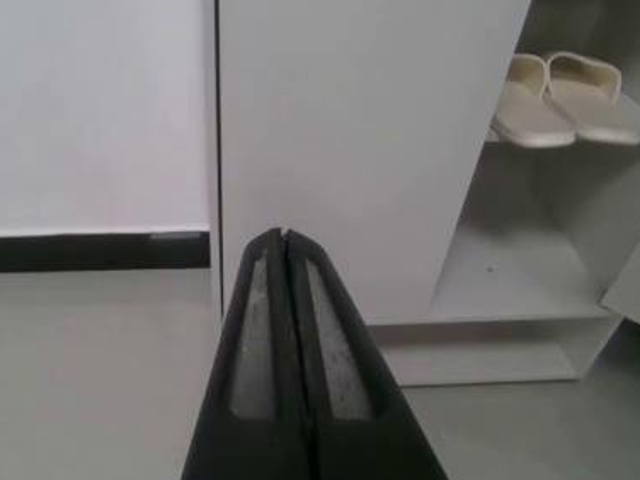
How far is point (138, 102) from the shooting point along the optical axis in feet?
2.56

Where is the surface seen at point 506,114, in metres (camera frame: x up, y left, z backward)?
(0.136, -0.200, -0.650)

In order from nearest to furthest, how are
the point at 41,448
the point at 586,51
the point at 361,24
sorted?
the point at 361,24 < the point at 41,448 < the point at 586,51

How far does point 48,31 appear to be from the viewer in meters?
0.70

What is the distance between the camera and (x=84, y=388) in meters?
0.75

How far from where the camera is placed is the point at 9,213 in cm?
83.9

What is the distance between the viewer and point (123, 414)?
729 millimetres

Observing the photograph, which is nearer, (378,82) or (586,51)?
(378,82)

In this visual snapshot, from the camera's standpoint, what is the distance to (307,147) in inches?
21.41

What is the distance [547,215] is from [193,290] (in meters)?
0.57

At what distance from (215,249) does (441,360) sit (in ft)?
1.40

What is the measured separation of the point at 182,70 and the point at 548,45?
51.1 centimetres

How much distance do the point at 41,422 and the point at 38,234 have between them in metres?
0.33

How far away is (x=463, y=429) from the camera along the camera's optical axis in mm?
797

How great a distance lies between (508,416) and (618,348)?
24.6 centimetres

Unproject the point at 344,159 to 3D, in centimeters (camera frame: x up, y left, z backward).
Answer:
(7.9, -2.1, -56.1)

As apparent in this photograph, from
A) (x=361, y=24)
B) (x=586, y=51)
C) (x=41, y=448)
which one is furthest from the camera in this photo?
(x=586, y=51)

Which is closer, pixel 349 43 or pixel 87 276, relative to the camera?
pixel 349 43

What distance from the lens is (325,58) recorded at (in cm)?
49.5

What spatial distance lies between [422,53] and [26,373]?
2.217 feet

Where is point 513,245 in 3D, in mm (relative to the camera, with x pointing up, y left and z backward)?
(-10, -276, -854)

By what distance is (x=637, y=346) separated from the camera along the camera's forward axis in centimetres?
95.1

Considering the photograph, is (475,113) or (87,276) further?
(87,276)
